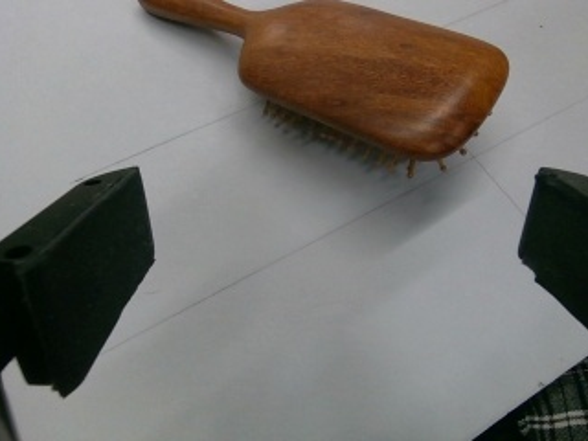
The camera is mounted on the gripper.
Seen from the camera, of the spot at pixel [316, 395] and the spot at pixel [177, 101] the further one is the spot at pixel [177, 101].
In terms of distance to the camera, between the spot at pixel [418, 133] and the spot at pixel [11, 188] the larger belongs to the spot at pixel [11, 188].
The spot at pixel [346, 309] lies at roughly 18.4 cm from the camera.
